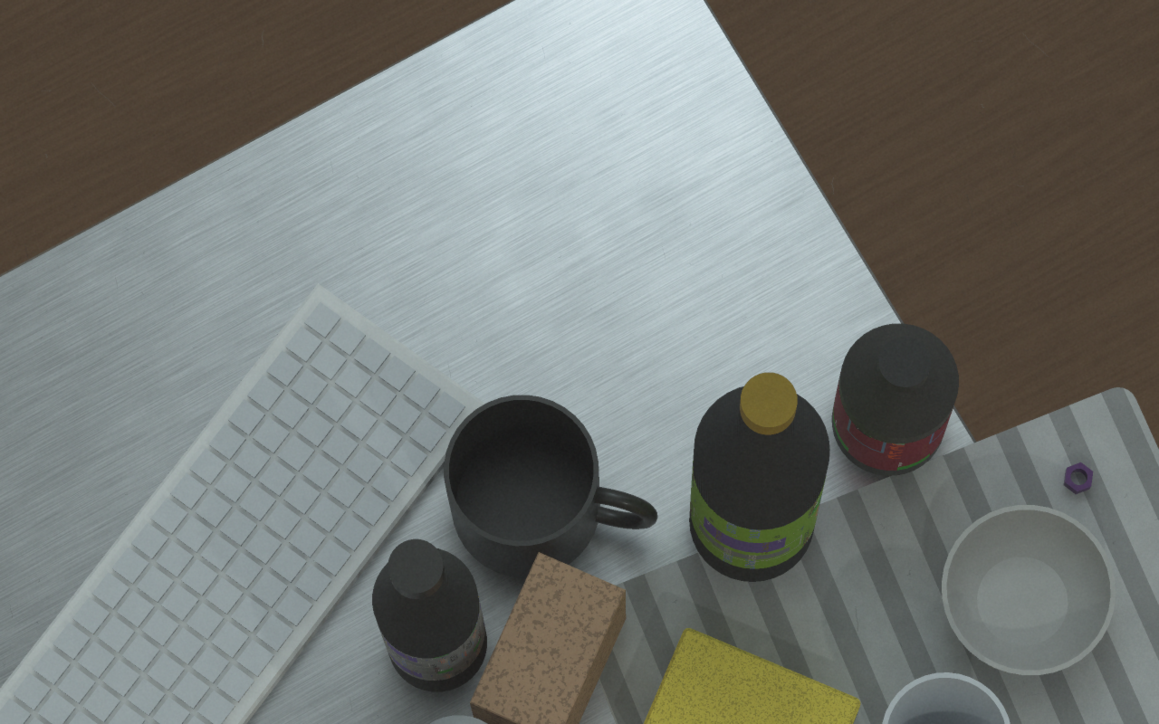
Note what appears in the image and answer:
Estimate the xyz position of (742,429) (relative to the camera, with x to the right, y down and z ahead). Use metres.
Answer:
(0.087, 0.036, 1.996)

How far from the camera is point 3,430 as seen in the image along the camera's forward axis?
7.458ft

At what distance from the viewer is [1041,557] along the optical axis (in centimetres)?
223.7

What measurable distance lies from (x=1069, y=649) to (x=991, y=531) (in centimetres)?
8.4

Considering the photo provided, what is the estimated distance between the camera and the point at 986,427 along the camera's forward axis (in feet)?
10.372

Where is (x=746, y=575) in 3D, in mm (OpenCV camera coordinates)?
(100, 128, 2224)

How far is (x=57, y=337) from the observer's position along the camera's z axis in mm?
2288

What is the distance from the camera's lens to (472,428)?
2.193 metres

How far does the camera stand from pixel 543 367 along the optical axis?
2.278 meters

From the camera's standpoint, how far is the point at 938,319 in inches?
125.44

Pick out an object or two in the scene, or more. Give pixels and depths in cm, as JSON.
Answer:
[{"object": "nut", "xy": [1081, 470], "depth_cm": 225.0}, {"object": "bowl", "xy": [1028, 590], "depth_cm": 223.4}]

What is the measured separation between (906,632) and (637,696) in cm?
16.6

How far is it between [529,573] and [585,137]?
0.311 meters

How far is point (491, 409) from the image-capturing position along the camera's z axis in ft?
7.160

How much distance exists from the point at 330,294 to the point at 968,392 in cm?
101.7
